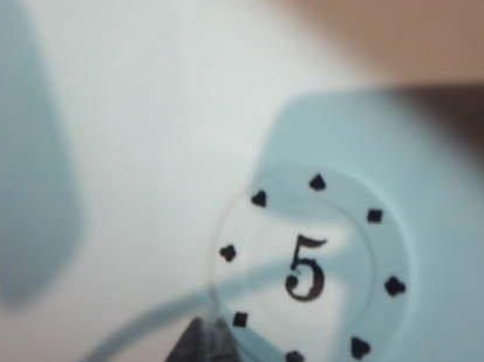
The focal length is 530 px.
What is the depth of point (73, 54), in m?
0.131
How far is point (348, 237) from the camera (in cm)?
10.0
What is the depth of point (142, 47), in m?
0.125
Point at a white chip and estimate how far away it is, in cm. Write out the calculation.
Position in the image: (313, 281)
Edge pixels: (218, 243), (406, 306)
Size in pixels = √((406 - 218)² + (306 - 243)²) = 198 px
Actual size ≈ 3.8 cm
Distance = focal length · actual size / size in pixels = 530 · 3.8 / 198 = 10.2 cm
